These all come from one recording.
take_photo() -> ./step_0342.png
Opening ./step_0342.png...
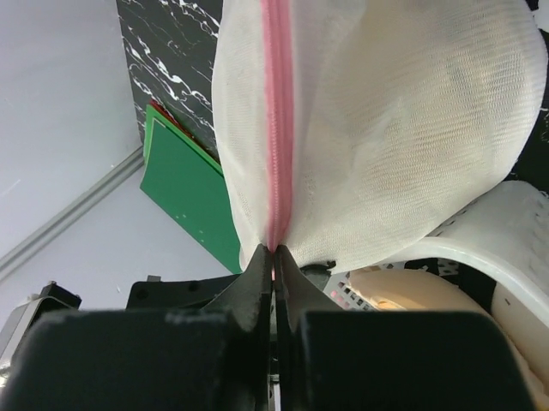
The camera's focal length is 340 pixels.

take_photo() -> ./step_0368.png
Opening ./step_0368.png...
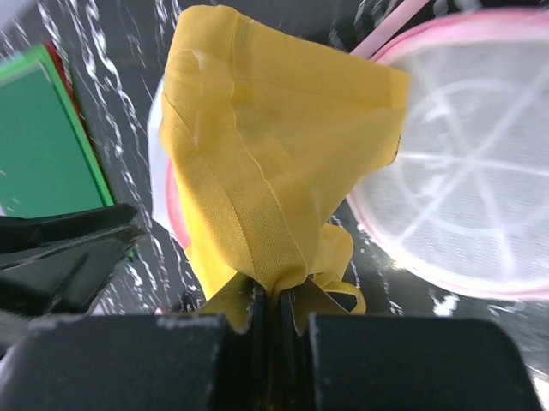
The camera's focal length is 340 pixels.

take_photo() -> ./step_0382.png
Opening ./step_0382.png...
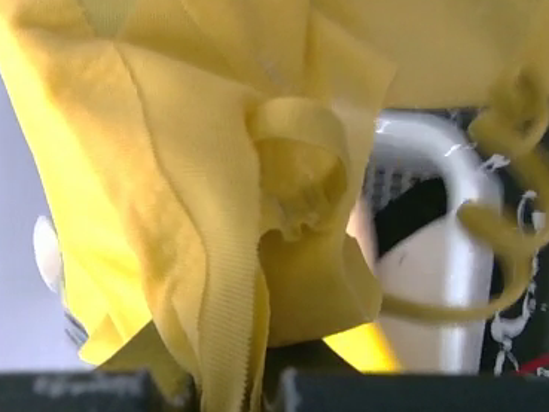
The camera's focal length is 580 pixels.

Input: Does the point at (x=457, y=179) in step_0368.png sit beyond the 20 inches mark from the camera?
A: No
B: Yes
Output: A
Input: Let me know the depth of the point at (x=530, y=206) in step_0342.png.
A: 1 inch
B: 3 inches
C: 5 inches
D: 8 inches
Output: D
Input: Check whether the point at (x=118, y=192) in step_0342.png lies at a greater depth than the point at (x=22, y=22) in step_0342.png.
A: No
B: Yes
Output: B
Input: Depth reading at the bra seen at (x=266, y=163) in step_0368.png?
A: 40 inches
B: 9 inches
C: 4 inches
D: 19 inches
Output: C
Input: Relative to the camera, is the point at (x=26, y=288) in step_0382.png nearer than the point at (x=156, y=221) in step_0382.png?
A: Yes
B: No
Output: B
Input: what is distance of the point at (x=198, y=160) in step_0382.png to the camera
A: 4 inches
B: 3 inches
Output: B
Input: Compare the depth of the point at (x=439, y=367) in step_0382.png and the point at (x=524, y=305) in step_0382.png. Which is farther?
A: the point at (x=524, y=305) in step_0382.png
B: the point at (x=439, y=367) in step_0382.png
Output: A
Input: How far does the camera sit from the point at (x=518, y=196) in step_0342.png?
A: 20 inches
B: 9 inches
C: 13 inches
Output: B
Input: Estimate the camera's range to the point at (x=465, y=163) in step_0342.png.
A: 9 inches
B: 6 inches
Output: B
